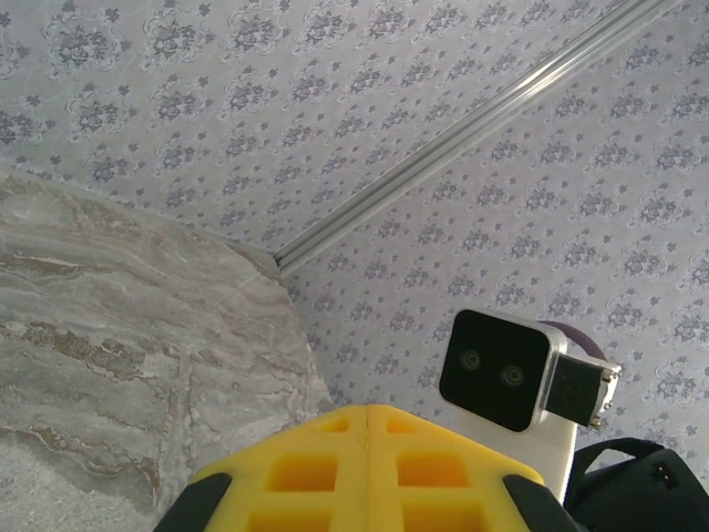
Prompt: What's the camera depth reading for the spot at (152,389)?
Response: 47.7 centimetres

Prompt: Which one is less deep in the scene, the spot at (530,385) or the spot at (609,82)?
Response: the spot at (530,385)

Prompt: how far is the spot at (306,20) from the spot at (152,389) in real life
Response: 45.9 centimetres

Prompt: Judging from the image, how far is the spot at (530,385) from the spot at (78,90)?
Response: 52.9 centimetres

